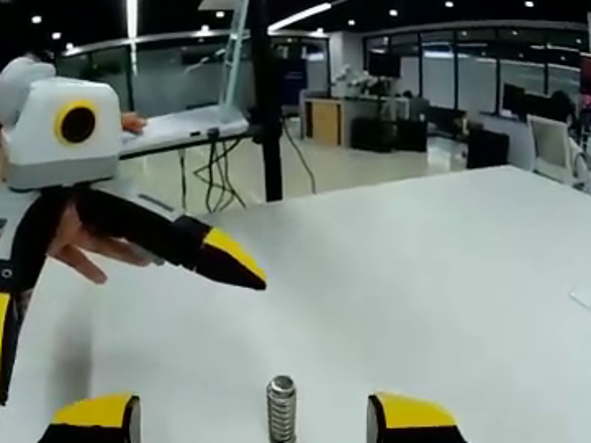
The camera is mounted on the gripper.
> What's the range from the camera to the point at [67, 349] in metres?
0.248 m
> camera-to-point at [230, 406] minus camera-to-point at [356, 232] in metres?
-0.273 m
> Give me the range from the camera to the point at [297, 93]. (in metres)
5.811 m
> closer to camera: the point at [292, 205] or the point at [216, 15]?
the point at [292, 205]
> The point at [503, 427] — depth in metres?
0.177 m
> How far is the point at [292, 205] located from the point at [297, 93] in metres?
5.659 m
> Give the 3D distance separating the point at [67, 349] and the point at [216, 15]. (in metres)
6.337 m
